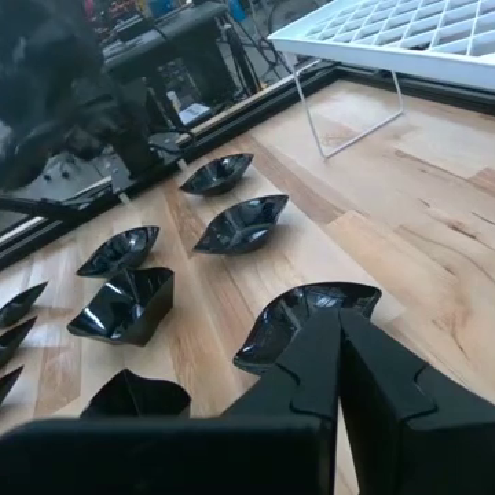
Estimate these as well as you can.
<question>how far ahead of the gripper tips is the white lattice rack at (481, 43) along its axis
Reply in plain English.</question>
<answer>Only counting the approach direction, the white lattice rack at (481, 43) is forward of the fingertip plane by 183 mm.</answer>
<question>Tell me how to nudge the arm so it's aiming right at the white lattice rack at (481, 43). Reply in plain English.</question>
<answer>To face the white lattice rack at (481, 43) head-on, the hand should translate 96 mm to the right and 77 mm up.</answer>
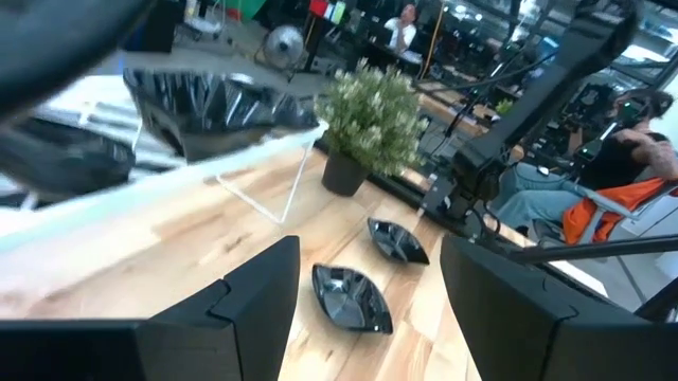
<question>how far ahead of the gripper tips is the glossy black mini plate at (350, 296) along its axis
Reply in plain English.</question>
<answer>Only counting the approach direction, the glossy black mini plate at (350, 296) is forward of the fingertip plane by 225 mm.</answer>
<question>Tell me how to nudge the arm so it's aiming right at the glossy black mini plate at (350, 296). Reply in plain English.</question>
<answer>To face the glossy black mini plate at (350, 296) head-on, the hand should translate 1 mm to the left and 183 mm down.</answer>
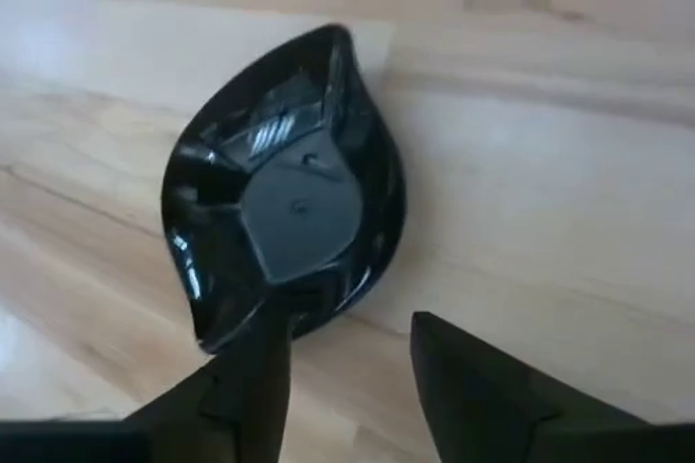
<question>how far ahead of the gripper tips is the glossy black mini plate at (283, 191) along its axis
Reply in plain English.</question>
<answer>Only counting the approach direction, the glossy black mini plate is forward of the fingertip plane by 50 mm.</answer>
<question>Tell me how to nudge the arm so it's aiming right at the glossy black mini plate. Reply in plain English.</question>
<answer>To face the glossy black mini plate head-on, the hand should translate 19 mm to the left and 22 mm up.</answer>
